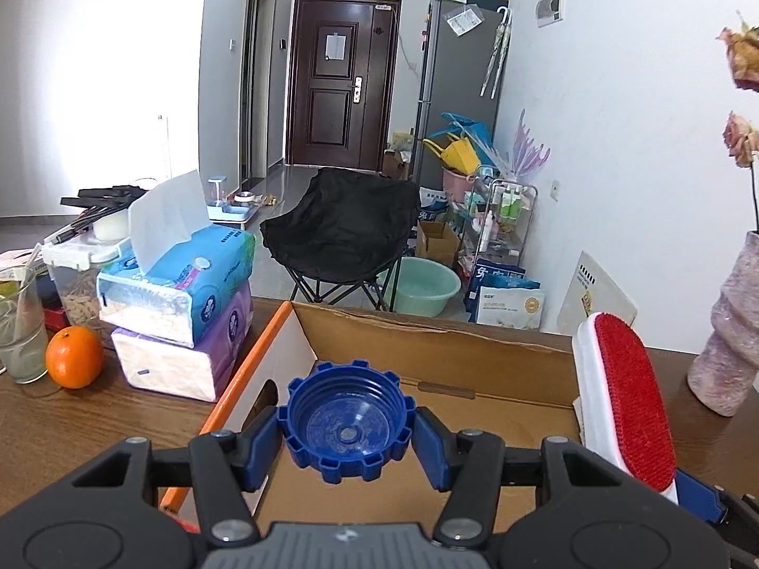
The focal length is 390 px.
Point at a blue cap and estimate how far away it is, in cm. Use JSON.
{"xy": [345, 420], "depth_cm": 14.9}
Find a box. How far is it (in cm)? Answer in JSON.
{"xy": [438, 243], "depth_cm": 205.5}
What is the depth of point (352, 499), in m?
0.271
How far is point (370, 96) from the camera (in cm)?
386.3
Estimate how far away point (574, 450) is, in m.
0.084
